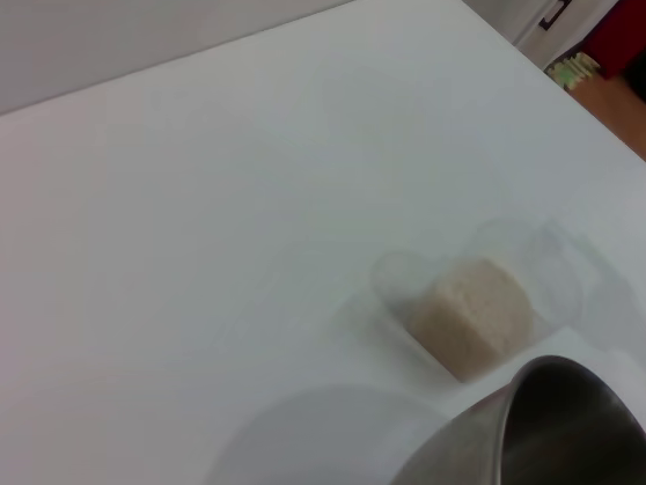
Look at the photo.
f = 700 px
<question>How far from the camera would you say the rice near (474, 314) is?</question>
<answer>I'd say 39.8 cm.</answer>
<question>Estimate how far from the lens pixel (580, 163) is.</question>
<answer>Pixel (580, 163) sits about 64.4 cm away.</answer>
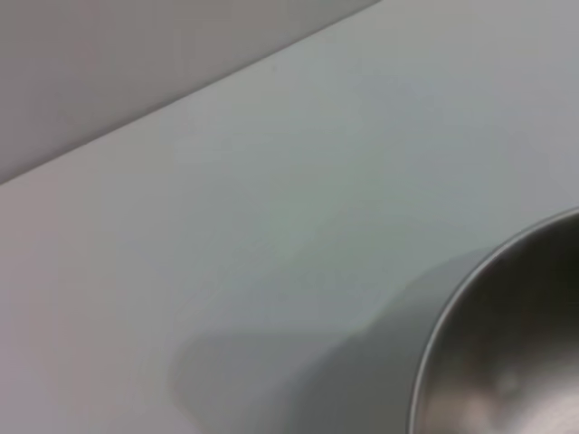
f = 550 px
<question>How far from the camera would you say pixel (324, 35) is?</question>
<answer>I'd say 43.3 cm.</answer>
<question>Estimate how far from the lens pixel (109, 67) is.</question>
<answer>Pixel (109, 67) sits about 35.7 cm away.</answer>
